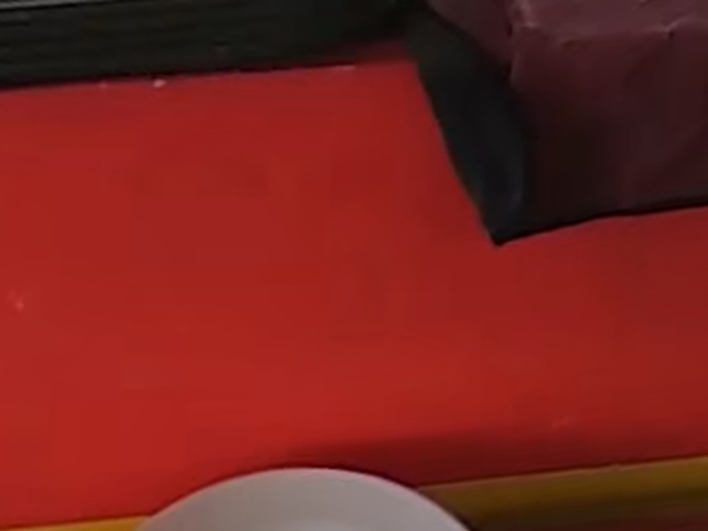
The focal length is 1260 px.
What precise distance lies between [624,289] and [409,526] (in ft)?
0.68

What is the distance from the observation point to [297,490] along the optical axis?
67.8 cm

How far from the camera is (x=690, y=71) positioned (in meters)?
0.61

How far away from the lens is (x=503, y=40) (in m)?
0.59

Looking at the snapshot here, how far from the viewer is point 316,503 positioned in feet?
2.22

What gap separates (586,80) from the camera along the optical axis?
0.60 m

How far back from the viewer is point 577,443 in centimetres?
78.7

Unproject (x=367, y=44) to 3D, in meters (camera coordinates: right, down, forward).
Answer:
(0.007, -0.103, 0.597)

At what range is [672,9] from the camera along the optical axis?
618mm

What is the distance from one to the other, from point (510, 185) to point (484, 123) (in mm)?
33

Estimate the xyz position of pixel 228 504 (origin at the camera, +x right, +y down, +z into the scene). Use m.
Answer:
(-0.067, 0.128, 0.678)

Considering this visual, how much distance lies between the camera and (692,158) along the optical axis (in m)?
0.63

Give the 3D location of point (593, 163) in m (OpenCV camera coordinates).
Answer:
(0.118, -0.050, 0.619)

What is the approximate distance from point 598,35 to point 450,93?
0.08 m

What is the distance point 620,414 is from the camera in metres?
0.78
